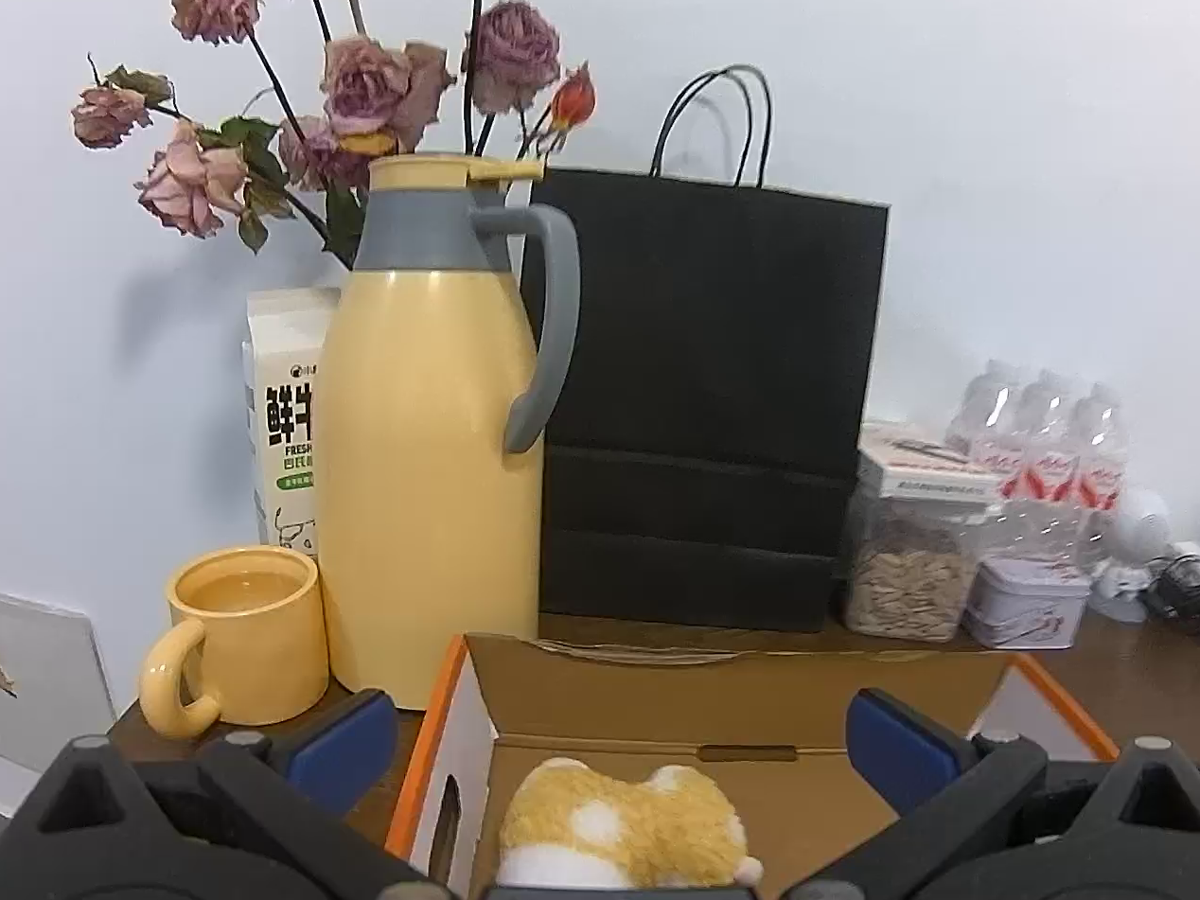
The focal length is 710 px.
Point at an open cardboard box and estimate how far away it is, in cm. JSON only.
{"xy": [742, 670], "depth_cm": 37.5}
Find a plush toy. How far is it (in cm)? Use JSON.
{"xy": [624, 826], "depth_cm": 26.4}
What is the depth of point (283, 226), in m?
0.56
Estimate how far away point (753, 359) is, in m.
0.49
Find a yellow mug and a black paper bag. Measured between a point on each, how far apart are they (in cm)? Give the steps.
Yellow mug: at (245, 637), depth ≈ 34.9 cm
Black paper bag: at (704, 400), depth ≈ 50.0 cm
Difference in the image plane ≈ 30.6 cm
Depth difference = 50.0 - 34.9 = 15.1 cm
Total distance = √(difference in the image plane² + depth difference²) = √(30.6² + 15.1²) = 34.1 cm
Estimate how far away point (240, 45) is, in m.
0.49
